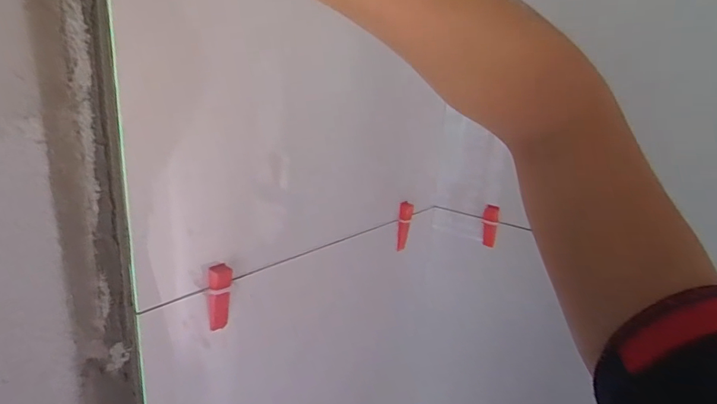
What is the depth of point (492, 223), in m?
0.705
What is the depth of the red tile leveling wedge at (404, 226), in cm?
70.5
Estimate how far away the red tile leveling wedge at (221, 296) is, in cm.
45.0
